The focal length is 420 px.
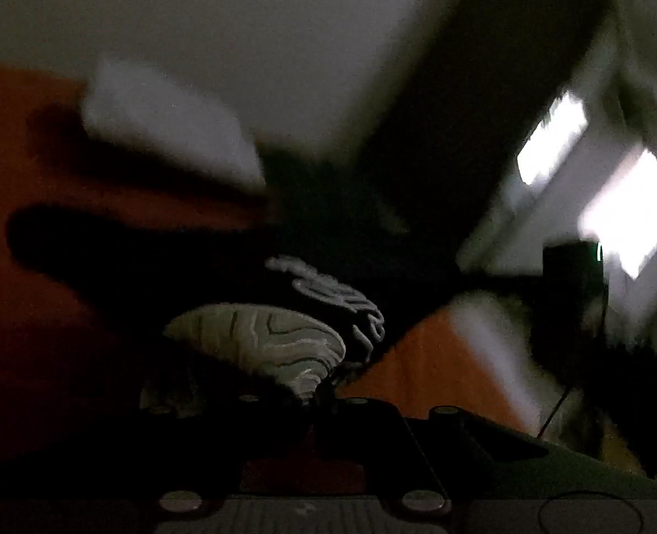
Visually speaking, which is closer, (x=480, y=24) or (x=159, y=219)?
(x=159, y=219)

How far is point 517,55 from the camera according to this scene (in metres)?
1.264

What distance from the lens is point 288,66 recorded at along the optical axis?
122.4 centimetres

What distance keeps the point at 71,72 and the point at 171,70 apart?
0.291m

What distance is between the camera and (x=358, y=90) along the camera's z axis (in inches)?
56.75

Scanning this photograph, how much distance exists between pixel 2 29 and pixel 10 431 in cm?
98.8

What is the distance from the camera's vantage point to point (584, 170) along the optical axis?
8.462ft

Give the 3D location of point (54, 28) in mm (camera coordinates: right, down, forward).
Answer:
(-678, -621, 736)

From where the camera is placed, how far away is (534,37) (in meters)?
1.215

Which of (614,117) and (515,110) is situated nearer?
(515,110)

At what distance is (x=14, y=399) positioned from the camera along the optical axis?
0.270 meters

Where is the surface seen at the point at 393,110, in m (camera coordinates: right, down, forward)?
(0.268, -0.633, 1.570)

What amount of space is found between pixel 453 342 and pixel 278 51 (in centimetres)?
99.4

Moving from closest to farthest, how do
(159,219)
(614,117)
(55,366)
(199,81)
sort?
(55,366)
(159,219)
(199,81)
(614,117)

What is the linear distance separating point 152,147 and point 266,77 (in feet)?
2.514

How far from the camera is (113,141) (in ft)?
1.787

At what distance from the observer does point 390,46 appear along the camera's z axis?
1.371 m

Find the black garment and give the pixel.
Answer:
(201, 264)
